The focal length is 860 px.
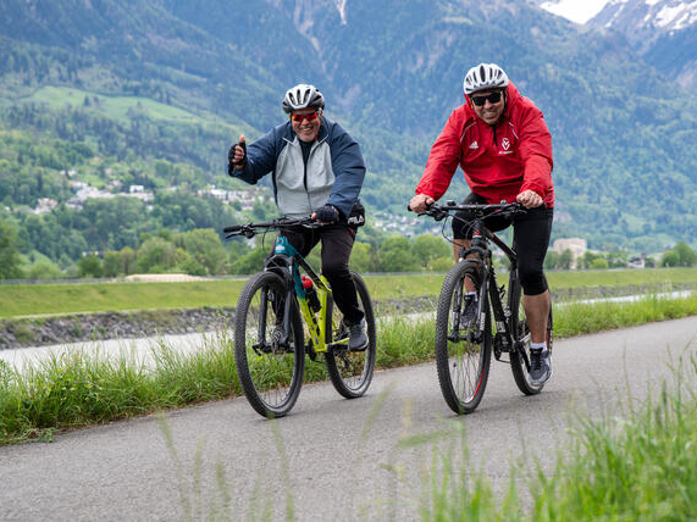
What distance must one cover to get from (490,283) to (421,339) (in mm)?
3506

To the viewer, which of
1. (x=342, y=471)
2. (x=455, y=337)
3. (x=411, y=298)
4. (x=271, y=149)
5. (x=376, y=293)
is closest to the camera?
(x=342, y=471)

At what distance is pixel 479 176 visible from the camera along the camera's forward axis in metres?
6.10

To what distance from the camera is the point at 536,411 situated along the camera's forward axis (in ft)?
17.8

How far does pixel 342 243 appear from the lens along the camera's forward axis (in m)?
6.19

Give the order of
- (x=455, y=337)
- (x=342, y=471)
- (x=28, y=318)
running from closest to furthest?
(x=342, y=471) < (x=455, y=337) < (x=28, y=318)

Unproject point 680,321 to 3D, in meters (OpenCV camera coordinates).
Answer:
(5.38, 0.98, 13.82)

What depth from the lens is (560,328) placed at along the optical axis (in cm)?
1167

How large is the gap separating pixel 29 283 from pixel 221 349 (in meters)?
59.5

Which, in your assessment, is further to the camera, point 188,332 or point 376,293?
point 188,332

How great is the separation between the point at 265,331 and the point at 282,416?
0.58 meters

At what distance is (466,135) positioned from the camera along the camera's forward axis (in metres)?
6.00

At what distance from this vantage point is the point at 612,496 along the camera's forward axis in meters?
2.67

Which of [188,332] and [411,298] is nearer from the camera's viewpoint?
[411,298]

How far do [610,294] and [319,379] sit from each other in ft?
36.0

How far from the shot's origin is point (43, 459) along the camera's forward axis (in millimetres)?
4632

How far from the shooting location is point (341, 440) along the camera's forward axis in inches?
186

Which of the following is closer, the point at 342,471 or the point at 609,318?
the point at 342,471

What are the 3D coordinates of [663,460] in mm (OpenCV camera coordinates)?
(1013, 642, 2747)

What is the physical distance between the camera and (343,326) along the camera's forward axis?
6569 mm

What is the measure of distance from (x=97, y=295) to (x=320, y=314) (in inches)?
2235

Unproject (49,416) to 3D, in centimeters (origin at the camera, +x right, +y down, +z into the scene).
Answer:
(-192, 100, 558)

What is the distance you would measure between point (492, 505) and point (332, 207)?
3.65 meters
